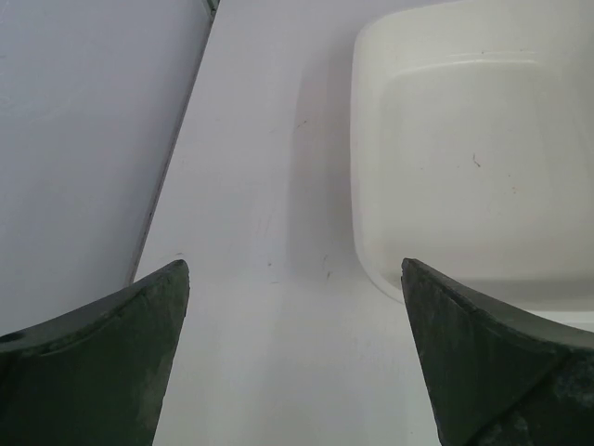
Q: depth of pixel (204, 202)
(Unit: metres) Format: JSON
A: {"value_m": 0.441}
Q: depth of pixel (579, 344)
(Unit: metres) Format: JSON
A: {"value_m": 0.064}
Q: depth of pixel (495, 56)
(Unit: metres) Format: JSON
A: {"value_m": 0.449}
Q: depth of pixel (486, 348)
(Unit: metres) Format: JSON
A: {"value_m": 0.083}
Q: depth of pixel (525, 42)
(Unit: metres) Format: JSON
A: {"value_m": 0.431}
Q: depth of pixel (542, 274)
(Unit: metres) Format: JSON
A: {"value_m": 0.339}
